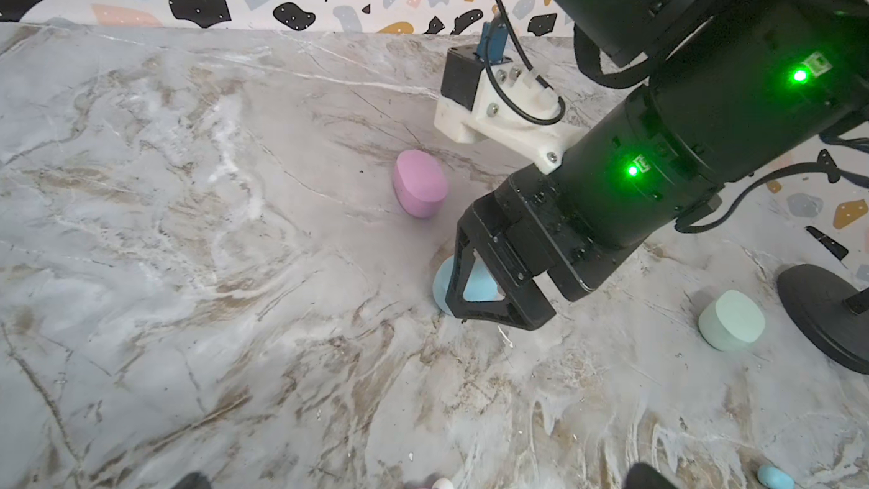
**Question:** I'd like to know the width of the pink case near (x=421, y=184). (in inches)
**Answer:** 1.8 in wide.

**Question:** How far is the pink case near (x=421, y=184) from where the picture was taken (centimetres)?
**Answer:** It's 34.9 cm away.

